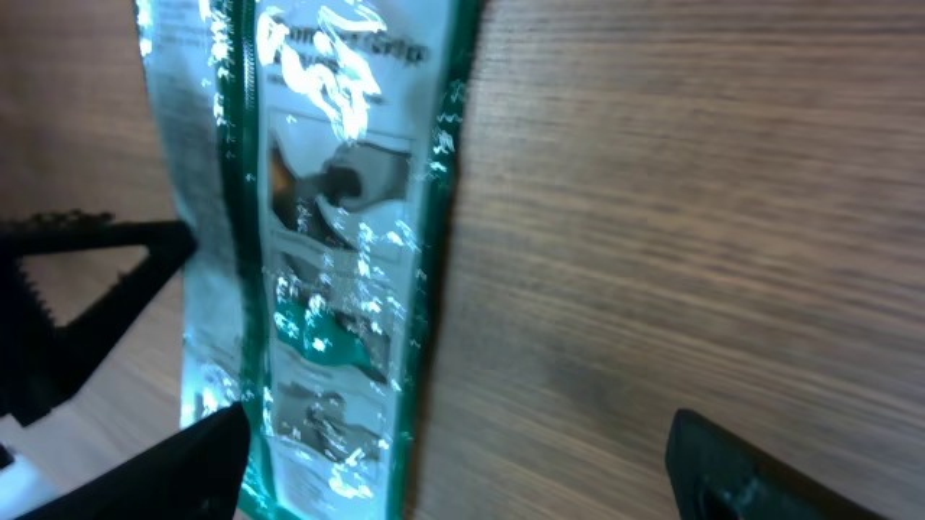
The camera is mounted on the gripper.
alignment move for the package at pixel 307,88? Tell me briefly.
You'd go 4.9cm left and 5.8cm up.
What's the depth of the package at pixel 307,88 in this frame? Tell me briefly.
It's roughly 15.2cm from the lens.
